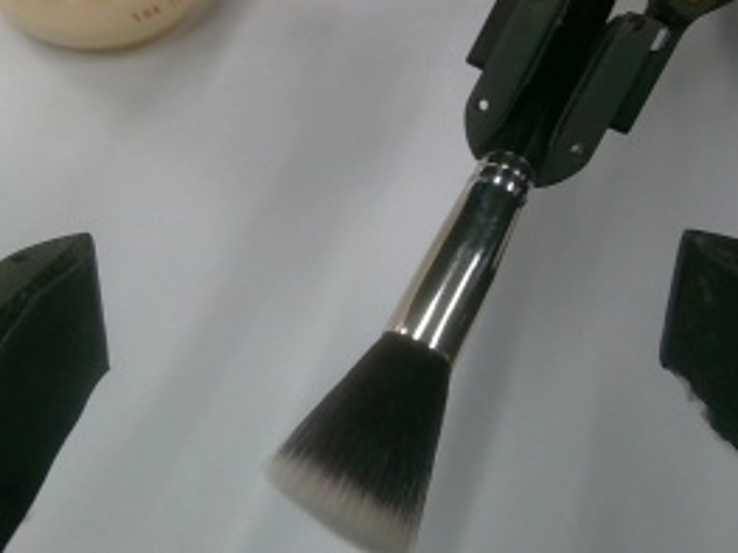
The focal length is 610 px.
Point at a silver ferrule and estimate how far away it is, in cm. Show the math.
Pixel: (453, 279)
Opposite edges: (440, 236), (497, 265)
Size in the image = √((497 − 440)² + (265 − 236)²) = 64 px
Actual size ≈ 1.2 cm
Distance = focal length × actual size ÷ size in the image = 610 × 1.2 ÷ 64 = 11.4 cm
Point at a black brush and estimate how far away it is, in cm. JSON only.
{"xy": [354, 461], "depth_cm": 9.0}
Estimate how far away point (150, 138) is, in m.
0.247
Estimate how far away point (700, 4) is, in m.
0.119
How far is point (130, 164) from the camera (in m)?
0.241
